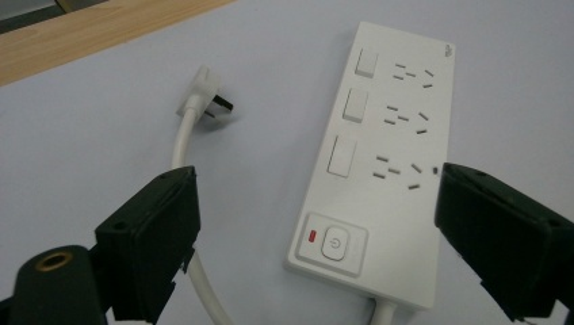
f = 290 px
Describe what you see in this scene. A white power strip with several sockets and switches lies on a pale surface, with its white cord and plug to the left. Two black gripper fingers reach in from the sides of the view, and a strip of wood-coloured edging crosses the top left corner.
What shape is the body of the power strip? It is a long, flat rectangle.
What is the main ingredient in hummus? Chickpeas.
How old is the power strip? I can't tell how old the power strip is from a photo.
Estimate how far from the lens the plug at (205, 94) is. About 20 centimeters
